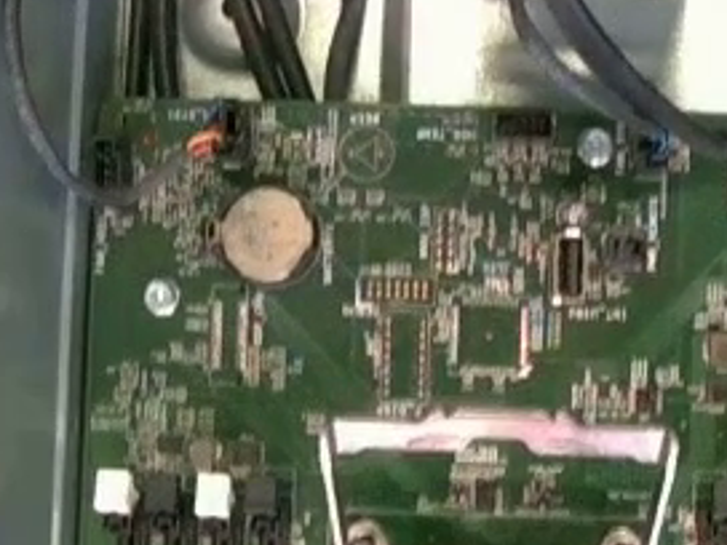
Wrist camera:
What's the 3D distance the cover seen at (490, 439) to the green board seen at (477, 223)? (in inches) 1.9
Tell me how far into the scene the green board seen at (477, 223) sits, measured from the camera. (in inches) 9.1
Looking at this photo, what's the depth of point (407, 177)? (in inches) 9.2
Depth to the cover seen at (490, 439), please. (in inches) 9.0
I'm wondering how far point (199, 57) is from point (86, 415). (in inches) 3.4
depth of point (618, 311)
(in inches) 9.0
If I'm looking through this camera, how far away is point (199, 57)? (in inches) 10.1
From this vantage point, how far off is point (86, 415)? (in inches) 9.5
